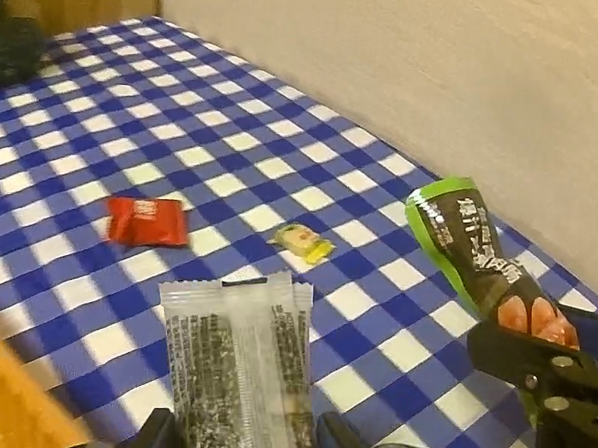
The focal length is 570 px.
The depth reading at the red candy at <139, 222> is 42.7 cm.
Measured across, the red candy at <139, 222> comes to 3.6 cm.
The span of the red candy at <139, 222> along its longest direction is 5.9 cm.
